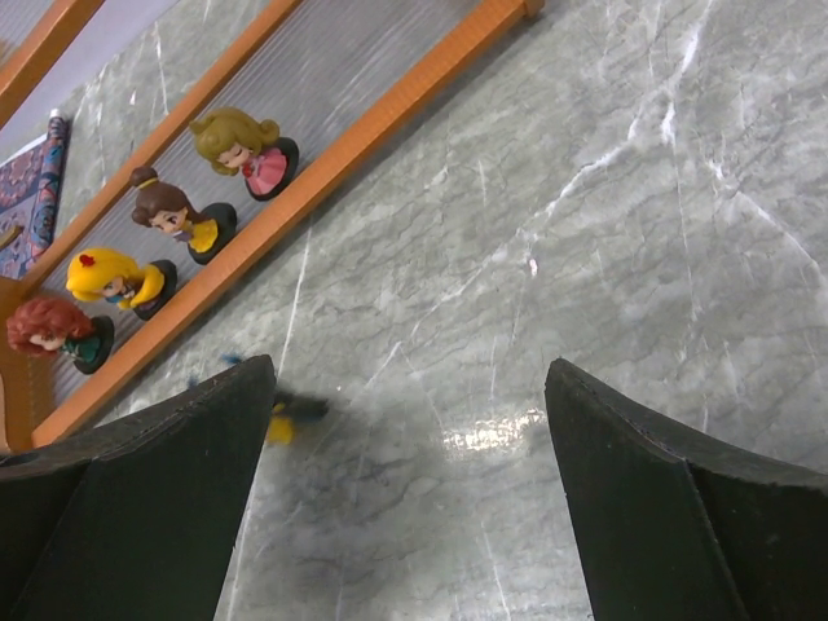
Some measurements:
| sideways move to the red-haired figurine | 0.254 m left |
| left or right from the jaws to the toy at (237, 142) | left |
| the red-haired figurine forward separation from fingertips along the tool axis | 0.128 m |
